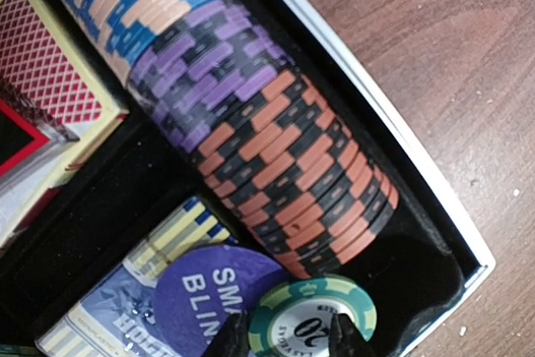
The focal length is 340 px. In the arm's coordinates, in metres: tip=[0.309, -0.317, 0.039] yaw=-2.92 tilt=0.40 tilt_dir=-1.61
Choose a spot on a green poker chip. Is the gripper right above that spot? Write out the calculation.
Green poker chip: pixel (292, 316)
Spot straight below the gripper: (288, 329)
Gap right in the image ≈ 0.001 m
Gap up in the image ≈ 0.005 m
Image right, in the arm's axes = (cos(yaw), sin(yaw)) = (cos(-2.92), sin(-2.92)) = (-0.976, -0.220)
Image up, in the arm's axes = (-sin(yaw), cos(yaw)) = (0.220, -0.976)
Move = gap right × image right + gap up × image up = 0.001 × (-0.976, -0.220) + 0.005 × (0.220, -0.976) = (0.000, -0.005) m
Goal = tip + move = (0.309, -0.317) + (0.000, -0.005) = (0.309, -0.322) m
Distance to move = √(0.000² + (-0.005)²) = 0.005 m
Lined up (within 0.02 m)? 0.005 < 0.02, so yes
